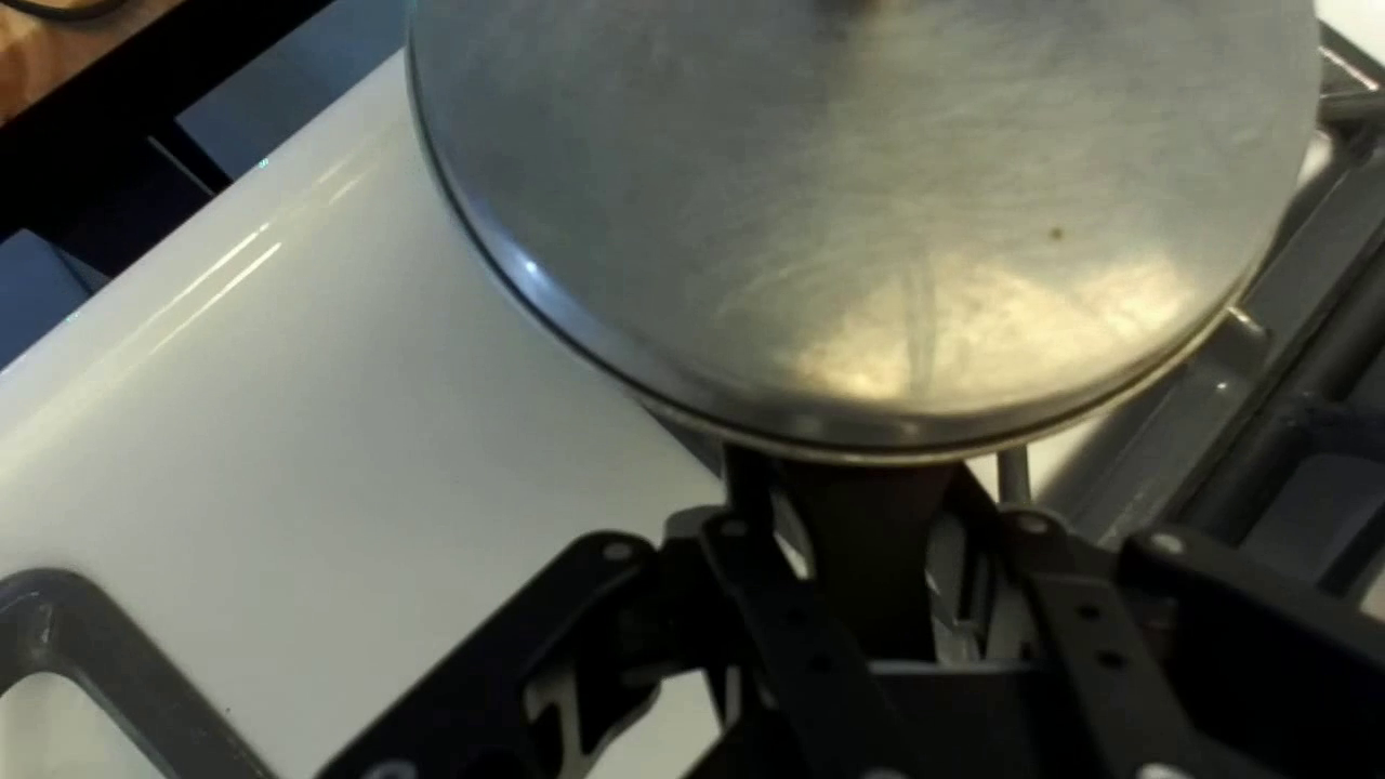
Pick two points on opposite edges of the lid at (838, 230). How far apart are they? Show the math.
Physical size ~ 12.0 cm
Endpoints: (471, 230), (1274, 230)
Size in pixels = 1274 - 471 = 803 px
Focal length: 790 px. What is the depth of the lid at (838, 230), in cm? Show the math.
Depth = focal length * physical size / size in pixels = 790 * 12.0 / 803 = 11.8 cm
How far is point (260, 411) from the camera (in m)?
0.23
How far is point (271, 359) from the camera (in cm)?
23.7
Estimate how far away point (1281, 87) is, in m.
0.12
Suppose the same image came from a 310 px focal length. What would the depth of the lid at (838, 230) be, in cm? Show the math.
Depth = focal length * physical size / size in pixels = 310 * 12.0 / 803 = 4.6 cm
